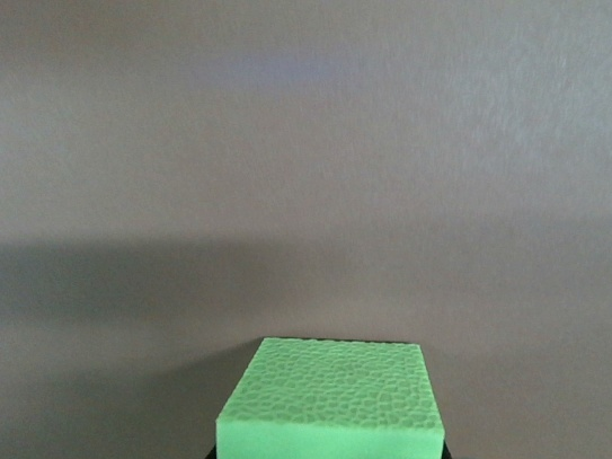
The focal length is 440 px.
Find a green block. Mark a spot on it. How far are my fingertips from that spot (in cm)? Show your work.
Where the fingertips would meet: pixel (334, 431), depth ≈ 16.4 cm
Green block: pixel (329, 429), depth ≈ 10.7 cm
Ahead = object depth - fingertip depth = 10.7 - 16.4 = -5.7 cm
Right of the fingertips ≈ 0.2 cm
Down from the fingertips ≈ -2.1 cm
Total distance = sqrt(ahead^2 + right^2 + down^2) = sqrt((-5.7)^2 + 0.2^2 + (-2.1)^2) = 6.1 cm
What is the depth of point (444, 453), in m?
0.125
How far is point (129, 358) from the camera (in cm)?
17.0
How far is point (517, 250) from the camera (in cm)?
17.1
